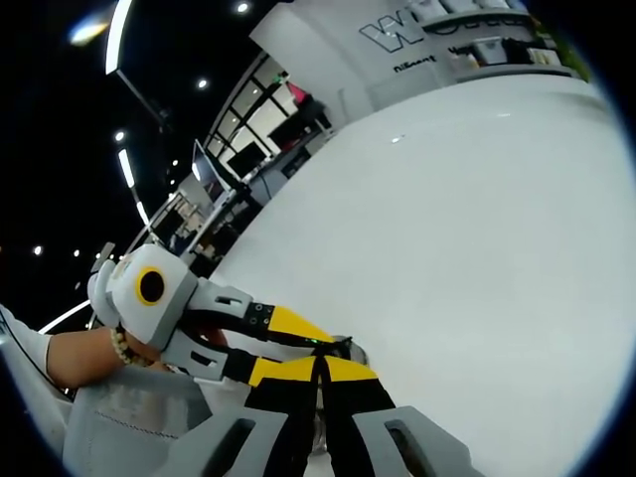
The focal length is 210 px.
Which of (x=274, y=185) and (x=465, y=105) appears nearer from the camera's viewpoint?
(x=465, y=105)

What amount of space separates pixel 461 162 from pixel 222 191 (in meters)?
0.713

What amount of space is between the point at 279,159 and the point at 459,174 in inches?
82.64

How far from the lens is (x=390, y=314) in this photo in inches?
5.88

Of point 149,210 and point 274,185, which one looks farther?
point 149,210

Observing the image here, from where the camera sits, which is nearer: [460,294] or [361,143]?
[460,294]

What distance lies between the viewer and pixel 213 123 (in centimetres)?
313.1

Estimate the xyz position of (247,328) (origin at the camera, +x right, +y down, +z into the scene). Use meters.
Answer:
(-0.054, 0.056, 0.143)

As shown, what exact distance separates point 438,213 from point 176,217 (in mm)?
3583

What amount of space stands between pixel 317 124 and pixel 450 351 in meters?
2.513

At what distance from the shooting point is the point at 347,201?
328 mm

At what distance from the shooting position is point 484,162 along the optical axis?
182 mm

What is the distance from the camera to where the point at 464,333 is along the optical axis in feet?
0.335

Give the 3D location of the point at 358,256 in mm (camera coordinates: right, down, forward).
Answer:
(40, 4, 219)

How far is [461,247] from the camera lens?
0.471 ft

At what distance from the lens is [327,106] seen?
1909 millimetres

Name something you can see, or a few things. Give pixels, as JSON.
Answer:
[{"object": "thin black rubber ring", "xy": [344, 347]}]

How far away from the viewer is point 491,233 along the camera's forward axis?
0.130m
